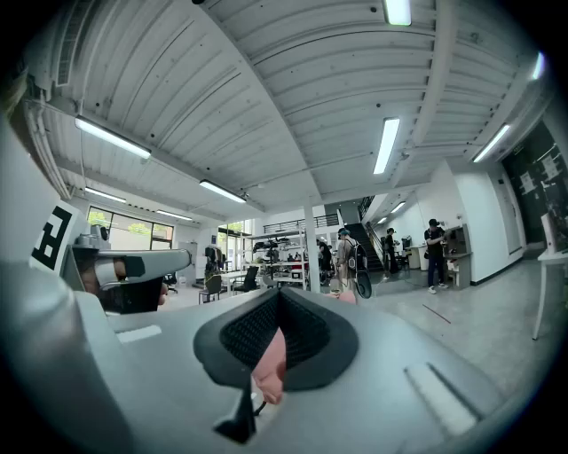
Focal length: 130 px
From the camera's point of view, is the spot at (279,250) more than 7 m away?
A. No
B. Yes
A
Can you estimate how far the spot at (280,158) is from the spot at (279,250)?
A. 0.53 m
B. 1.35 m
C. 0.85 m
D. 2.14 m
D
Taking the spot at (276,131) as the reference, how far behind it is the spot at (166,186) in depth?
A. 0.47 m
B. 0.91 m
B
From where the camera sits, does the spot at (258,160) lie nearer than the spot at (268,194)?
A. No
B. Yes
B
